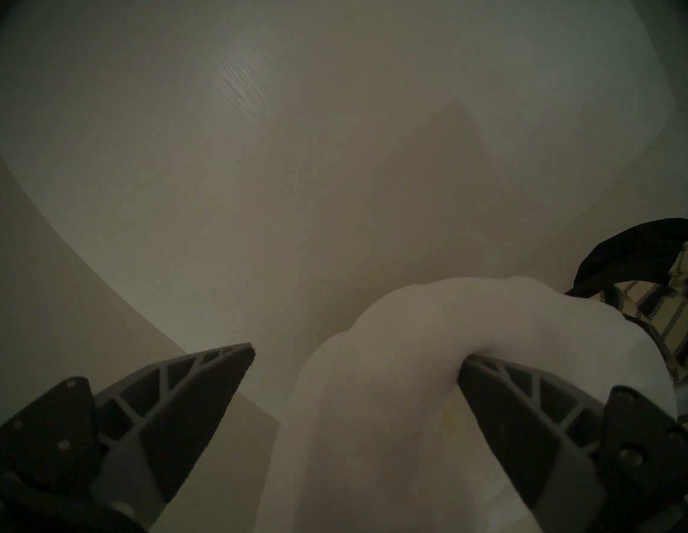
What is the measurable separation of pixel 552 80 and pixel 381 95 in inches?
10.02

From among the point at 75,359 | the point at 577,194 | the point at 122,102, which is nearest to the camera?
the point at 75,359

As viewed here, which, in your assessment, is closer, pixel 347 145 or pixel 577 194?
pixel 347 145

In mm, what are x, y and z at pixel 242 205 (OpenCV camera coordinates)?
(-120, -72, 341)

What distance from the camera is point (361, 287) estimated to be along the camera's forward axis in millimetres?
397

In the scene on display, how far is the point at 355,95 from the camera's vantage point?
0.320 m

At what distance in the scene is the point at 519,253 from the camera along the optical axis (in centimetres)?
42.0

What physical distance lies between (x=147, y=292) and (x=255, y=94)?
277mm

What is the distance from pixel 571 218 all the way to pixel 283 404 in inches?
21.29

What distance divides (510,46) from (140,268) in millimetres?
554

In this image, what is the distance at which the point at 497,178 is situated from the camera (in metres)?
0.377

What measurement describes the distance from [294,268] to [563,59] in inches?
18.97

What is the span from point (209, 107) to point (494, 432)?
0.371 m

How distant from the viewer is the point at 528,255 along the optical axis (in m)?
0.424

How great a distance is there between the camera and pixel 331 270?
383mm

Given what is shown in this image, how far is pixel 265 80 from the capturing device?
0.989 feet

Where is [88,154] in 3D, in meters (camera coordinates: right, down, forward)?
(-0.301, -0.132, 0.291)

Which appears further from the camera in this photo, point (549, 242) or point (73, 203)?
point (549, 242)

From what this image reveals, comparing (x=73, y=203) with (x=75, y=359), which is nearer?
(x=75, y=359)

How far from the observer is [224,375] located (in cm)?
9.5

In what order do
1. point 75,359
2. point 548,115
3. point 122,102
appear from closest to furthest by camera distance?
1. point 75,359
2. point 122,102
3. point 548,115

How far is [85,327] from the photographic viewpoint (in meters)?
0.276

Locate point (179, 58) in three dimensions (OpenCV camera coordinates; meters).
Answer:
(-0.181, -0.228, 0.278)
